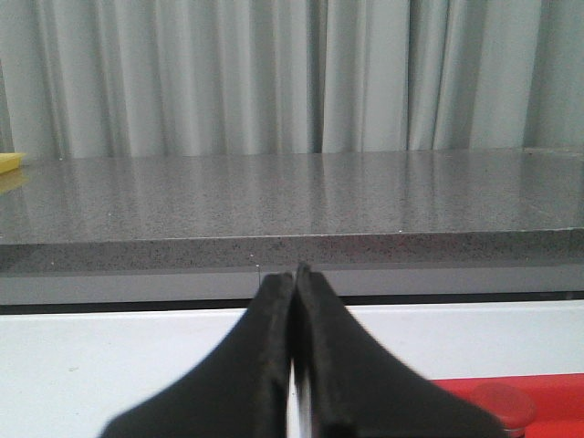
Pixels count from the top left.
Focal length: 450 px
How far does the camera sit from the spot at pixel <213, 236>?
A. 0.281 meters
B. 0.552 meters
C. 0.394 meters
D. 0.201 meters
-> B
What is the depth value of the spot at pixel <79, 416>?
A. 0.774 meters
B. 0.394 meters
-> B
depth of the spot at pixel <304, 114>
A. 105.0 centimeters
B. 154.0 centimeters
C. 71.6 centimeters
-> A
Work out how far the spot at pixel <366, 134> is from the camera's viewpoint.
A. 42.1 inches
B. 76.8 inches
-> A
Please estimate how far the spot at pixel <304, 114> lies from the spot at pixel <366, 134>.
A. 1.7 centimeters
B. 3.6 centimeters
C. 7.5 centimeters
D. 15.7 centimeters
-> D
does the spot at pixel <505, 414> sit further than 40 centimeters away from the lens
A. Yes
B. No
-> B
